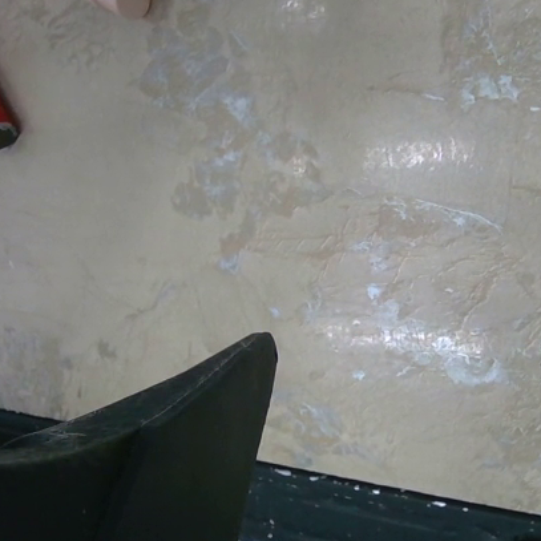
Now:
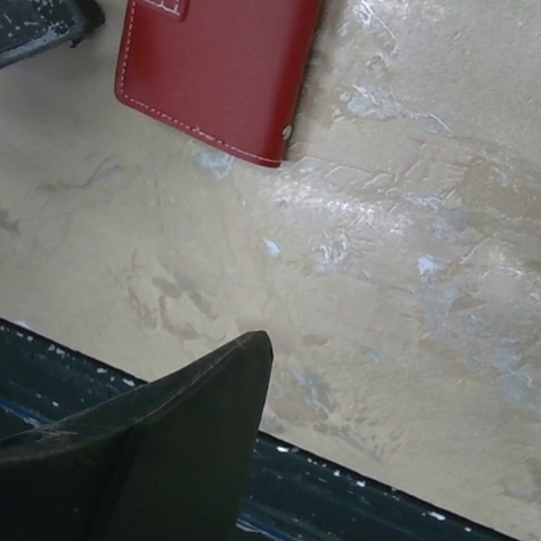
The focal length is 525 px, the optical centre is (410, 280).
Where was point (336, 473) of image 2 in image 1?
[357, 488]
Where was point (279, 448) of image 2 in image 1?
[311, 478]
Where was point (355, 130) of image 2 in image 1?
[307, 213]
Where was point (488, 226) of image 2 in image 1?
[403, 250]
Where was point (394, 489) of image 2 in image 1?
[402, 490]
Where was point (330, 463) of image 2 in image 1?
[351, 480]
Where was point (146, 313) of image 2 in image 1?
hidden
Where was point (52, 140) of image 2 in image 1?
[131, 282]
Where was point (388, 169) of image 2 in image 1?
[332, 232]
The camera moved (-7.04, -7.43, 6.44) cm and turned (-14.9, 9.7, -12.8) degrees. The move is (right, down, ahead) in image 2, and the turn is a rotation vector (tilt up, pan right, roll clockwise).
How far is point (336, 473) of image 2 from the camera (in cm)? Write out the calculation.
Same point in image 1: (357, 488)
Lens distortion: small
Corrected for the turn = (357, 488) rotated by (14.9, -9.7, 12.8) degrees = (242, 321)
Disparity in y = 321 - 473 = -152 px
Pixels from centre = 321 - 280 = 41 px
Depth = (focal length * move down - pixels from centre * move ahead) / disparity = (525 * (-7.43) - 41 * 6.44) / (-152) = (-3900.75 - 264.04) / (-152) = -4164.79 / (-152) = 27.4 cm
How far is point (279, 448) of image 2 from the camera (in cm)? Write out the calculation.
Same point in image 1: (311, 478)
Lens distortion: small
Corrected for the turn = (311, 478) rotated by (14.9, -9.7, 12.8) degrees = (197, 304)
Disparity in y = 304 - 448 = -144 px
Pixels from centre = 304 - 280 = 24 px
Depth = (focal length * move down - pixels from centre * move ahead) / disparity = (525 * (-7.43) - 24 * 6.44) / (-144) = (-3900.75 - 154.56) / (-144) = -4055.31 / (-144) = 28.2 cm
